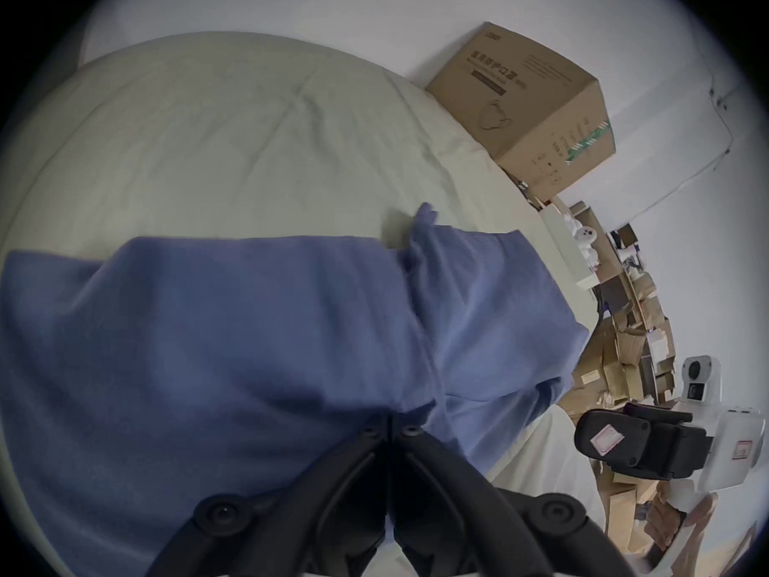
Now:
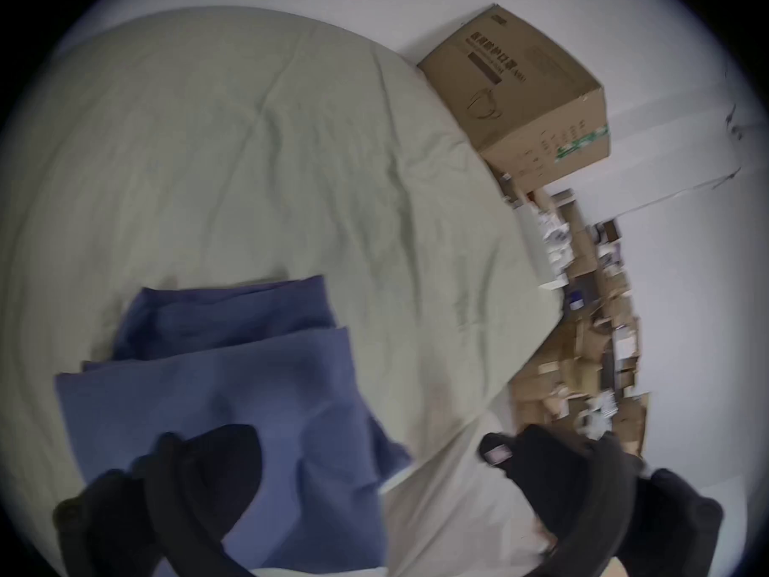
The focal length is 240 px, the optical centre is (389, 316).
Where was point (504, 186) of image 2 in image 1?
[524, 192]
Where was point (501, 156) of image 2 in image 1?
[516, 163]
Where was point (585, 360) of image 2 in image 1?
[625, 365]
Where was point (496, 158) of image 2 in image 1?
[512, 166]
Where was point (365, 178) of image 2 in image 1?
[405, 155]
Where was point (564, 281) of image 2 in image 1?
[596, 281]
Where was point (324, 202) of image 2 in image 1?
[371, 163]
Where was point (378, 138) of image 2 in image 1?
[408, 131]
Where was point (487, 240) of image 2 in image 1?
[523, 230]
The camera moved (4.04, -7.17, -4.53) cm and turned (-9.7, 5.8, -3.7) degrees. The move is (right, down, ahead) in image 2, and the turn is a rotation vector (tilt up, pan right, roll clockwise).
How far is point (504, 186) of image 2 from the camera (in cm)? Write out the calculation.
Match in image 1: (524, 192)
Lens distortion: too large to triangulate
Depth by eye ≈ 70.2 cm
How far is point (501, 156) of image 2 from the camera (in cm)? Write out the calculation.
Match in image 1: (516, 163)
Lens distortion: too large to triangulate
Depth by eye ≈ 63.4 cm
